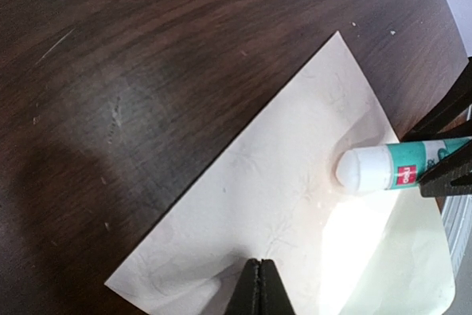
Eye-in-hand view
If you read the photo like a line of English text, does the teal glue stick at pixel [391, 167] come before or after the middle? after
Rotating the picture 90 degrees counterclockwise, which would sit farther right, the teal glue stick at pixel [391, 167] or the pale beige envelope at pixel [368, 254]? the pale beige envelope
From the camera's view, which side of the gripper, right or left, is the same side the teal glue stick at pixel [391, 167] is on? right
